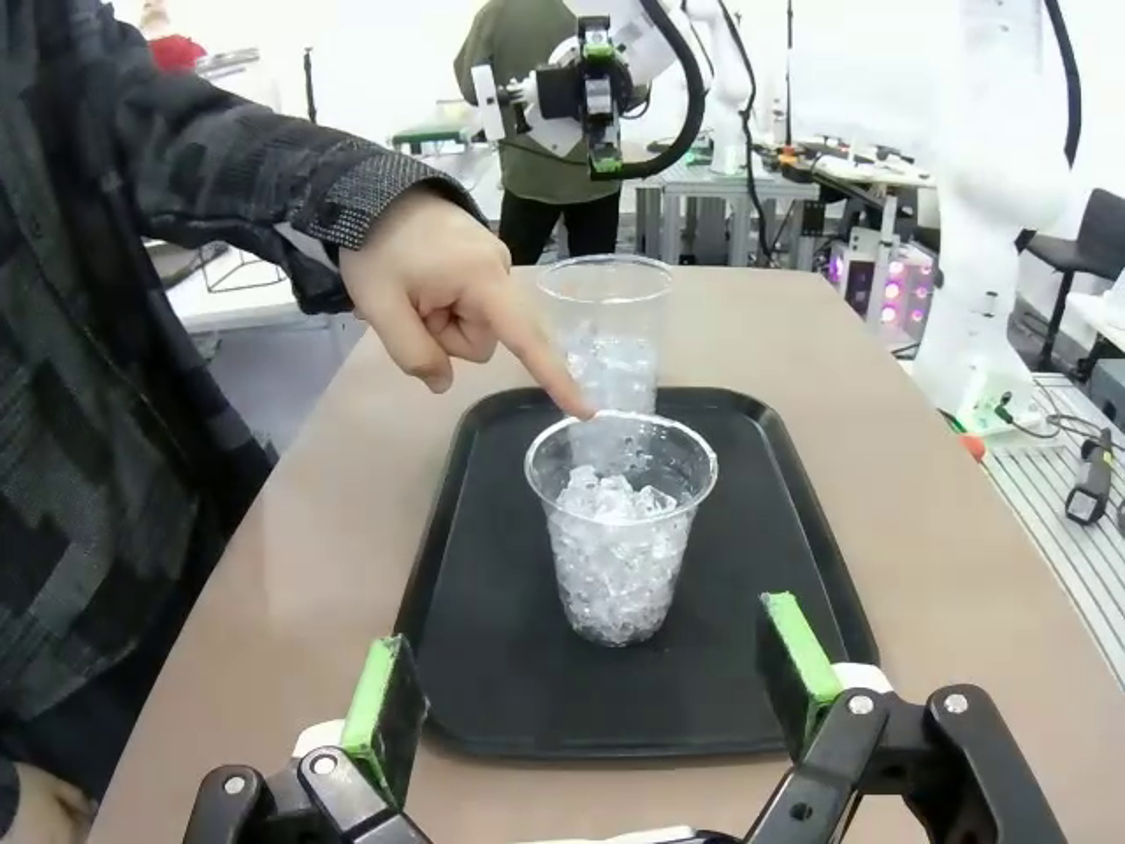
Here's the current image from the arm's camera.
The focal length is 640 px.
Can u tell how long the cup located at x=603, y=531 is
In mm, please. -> 119mm.
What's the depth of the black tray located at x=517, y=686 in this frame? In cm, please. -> 31.9cm.
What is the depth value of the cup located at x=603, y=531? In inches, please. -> 11.1in.
